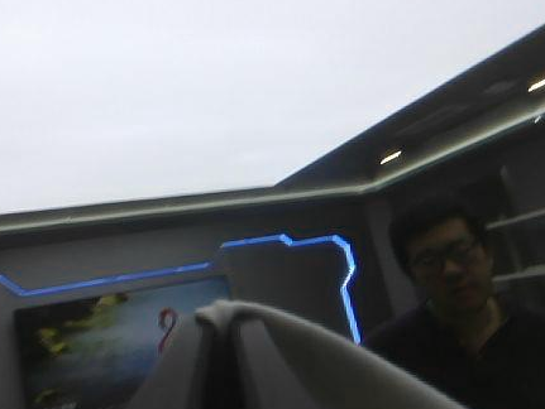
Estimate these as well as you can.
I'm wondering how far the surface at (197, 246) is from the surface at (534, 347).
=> Around 11.7 feet.
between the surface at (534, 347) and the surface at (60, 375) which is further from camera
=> The surface at (60, 375) lies farther out.
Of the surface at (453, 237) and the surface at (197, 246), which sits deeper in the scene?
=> The surface at (197, 246) lies farther out.
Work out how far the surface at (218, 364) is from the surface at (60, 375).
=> approx 14.5 feet
